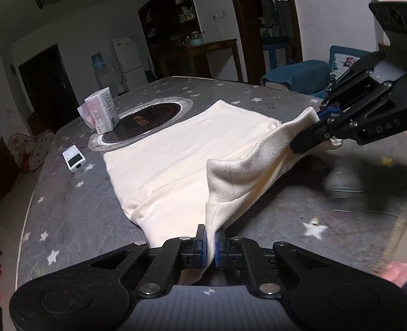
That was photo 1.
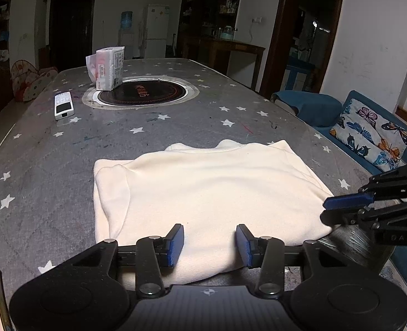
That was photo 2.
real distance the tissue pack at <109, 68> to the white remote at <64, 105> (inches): 7
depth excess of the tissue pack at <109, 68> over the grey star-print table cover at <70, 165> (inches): 9
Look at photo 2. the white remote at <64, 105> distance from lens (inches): 15
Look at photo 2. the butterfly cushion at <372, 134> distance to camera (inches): 44
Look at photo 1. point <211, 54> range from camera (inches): 112
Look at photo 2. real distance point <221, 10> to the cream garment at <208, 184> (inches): 151
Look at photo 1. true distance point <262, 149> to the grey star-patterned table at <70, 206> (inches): 12
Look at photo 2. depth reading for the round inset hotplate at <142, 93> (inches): 20
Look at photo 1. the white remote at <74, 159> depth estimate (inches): 16
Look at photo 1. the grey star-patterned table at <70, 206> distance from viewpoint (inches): 11
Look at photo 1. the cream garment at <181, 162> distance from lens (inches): 12
